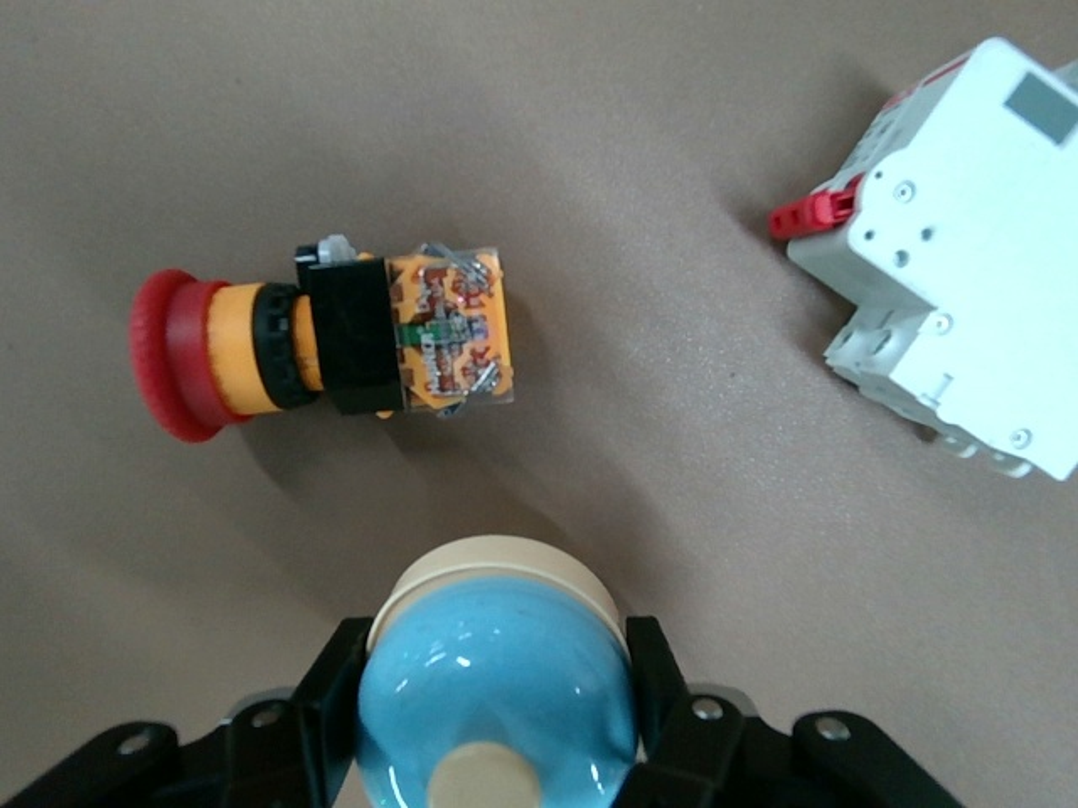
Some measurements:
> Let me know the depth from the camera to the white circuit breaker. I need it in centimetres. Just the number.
12.3
